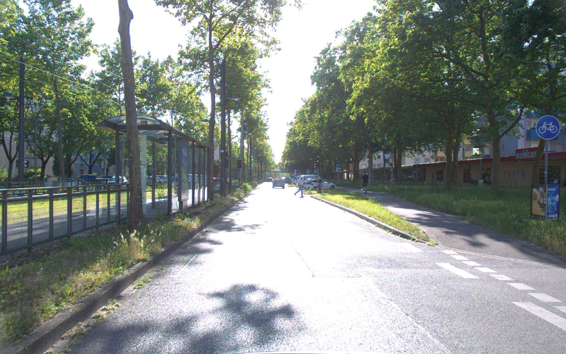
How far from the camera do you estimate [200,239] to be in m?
11.6

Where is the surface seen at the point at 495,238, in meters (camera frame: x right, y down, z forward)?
(5.08, 1.50, 11.62)

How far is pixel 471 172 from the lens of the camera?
7227 cm

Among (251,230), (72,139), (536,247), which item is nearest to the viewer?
(536,247)

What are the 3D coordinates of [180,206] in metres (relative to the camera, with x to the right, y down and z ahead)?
(-3.23, 0.93, 14.35)

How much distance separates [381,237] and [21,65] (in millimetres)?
30829

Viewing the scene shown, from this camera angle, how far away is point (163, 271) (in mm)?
7560

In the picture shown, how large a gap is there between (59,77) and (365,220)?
82.8 feet

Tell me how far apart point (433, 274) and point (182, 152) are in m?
9.07

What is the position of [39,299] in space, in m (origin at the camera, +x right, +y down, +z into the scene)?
(-2.66, 1.28, 5.10)

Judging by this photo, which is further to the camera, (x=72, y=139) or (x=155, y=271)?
(x=72, y=139)

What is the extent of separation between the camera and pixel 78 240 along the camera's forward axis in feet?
27.5

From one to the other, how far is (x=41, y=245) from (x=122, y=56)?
4.38 metres

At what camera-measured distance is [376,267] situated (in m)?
8.22

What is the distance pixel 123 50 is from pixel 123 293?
5945 mm

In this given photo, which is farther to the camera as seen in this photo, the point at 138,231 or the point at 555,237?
the point at 555,237

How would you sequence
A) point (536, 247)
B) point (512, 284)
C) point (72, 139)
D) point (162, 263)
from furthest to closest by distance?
point (72, 139), point (536, 247), point (162, 263), point (512, 284)

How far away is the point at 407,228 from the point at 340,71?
998 inches

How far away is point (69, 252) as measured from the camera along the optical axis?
7.56 metres

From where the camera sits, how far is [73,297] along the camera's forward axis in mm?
5281

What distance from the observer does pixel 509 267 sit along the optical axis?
28.1ft

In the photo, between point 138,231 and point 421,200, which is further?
point 421,200

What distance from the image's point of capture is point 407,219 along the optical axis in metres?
15.1
